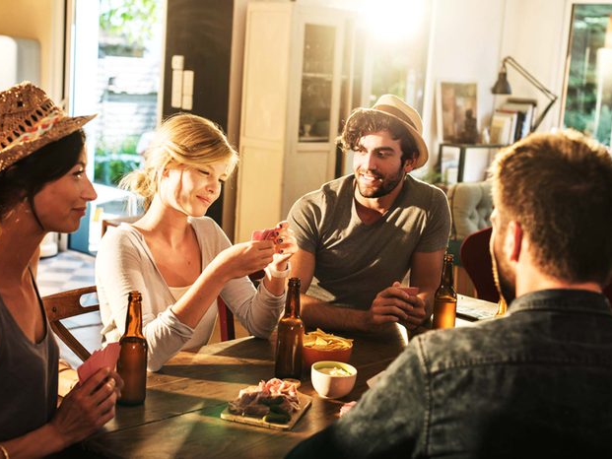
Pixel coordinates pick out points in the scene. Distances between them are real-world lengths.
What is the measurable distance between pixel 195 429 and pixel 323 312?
34.3 inches

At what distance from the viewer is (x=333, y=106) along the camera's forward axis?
583cm

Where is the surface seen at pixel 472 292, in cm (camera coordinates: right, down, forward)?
(112, 42, 571)

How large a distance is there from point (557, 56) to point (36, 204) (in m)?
6.73

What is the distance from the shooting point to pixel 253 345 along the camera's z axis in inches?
88.9

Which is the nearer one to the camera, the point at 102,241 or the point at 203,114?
the point at 102,241

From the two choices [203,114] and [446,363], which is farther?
[203,114]

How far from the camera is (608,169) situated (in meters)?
1.14

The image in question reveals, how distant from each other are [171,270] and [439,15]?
5173 millimetres

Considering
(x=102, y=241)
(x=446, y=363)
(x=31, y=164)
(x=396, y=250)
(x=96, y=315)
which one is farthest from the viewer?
(x=96, y=315)

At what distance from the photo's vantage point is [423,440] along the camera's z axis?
1.11 m

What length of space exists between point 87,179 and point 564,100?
664cm

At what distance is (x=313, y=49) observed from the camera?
18.5ft

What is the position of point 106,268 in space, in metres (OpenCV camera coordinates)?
(-0.50, 0.10, 2.15)

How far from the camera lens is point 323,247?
283 centimetres

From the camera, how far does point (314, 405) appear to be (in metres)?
1.84

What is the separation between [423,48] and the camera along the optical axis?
693 centimetres

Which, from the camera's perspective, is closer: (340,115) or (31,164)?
(31,164)

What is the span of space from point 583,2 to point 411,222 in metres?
5.44

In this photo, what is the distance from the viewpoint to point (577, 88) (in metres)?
7.58

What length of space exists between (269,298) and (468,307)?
0.76 m

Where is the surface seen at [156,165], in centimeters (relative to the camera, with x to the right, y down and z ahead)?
(-42, -18, 236)

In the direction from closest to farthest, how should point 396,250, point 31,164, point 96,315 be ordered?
point 31,164, point 396,250, point 96,315
